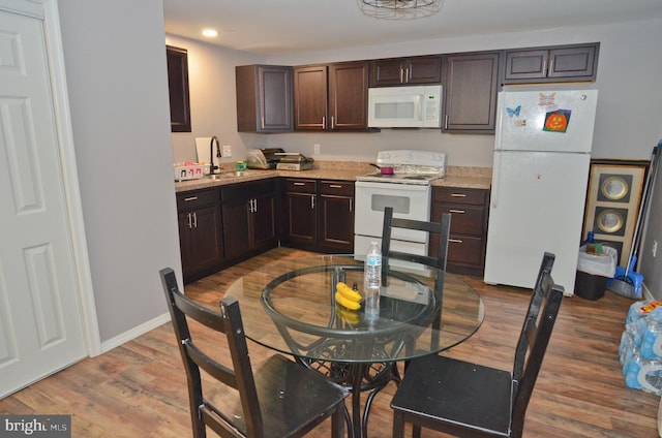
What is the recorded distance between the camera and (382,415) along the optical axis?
204cm

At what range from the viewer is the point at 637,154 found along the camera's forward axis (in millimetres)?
3666

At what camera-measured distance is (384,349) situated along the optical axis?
1.46 metres

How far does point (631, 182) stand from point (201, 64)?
4261 millimetres

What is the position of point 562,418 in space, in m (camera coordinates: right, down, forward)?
(1.11, 0.97, 2.00)

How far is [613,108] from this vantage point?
3.68 metres

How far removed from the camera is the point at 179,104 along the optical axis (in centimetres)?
393

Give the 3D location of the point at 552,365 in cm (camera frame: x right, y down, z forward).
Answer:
(132, 87, 247)

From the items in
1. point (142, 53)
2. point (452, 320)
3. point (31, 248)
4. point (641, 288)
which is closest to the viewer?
point (452, 320)

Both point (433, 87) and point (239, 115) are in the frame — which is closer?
point (433, 87)

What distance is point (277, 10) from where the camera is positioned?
10.3ft

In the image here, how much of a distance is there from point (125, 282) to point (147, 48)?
153 cm

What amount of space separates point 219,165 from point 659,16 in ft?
13.9

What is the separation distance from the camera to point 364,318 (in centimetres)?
165

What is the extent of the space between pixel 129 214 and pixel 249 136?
2.59 m

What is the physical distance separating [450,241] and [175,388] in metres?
2.67

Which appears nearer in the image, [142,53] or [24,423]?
[24,423]

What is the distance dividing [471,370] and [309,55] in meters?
4.21

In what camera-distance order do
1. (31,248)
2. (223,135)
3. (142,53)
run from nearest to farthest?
(31,248) → (142,53) → (223,135)

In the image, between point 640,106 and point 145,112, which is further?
point 640,106

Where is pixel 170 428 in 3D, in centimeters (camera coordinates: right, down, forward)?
(-75, 98, 193)

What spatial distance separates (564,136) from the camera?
3238 millimetres

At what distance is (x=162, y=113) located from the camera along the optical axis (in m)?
2.82
